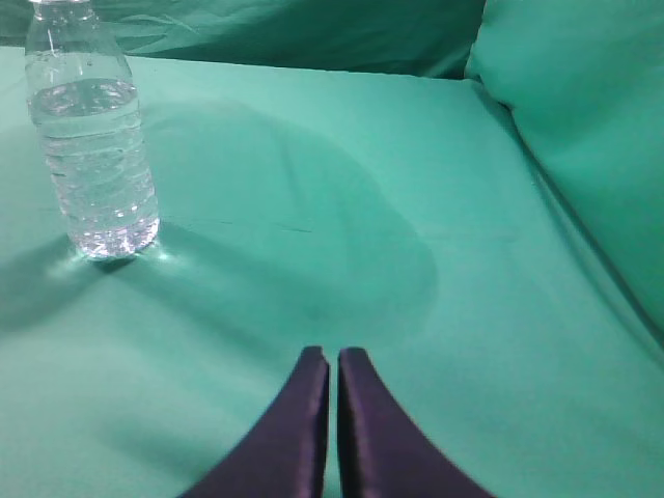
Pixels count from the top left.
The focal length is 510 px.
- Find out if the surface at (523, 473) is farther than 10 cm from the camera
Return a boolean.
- true
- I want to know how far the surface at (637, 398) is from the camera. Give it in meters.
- 0.281 m
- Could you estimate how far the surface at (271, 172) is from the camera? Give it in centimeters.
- 44.8 cm
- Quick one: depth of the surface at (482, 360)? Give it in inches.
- 11.7 in
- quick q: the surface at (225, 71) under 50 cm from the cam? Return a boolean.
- false
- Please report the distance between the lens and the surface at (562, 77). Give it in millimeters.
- 427 mm
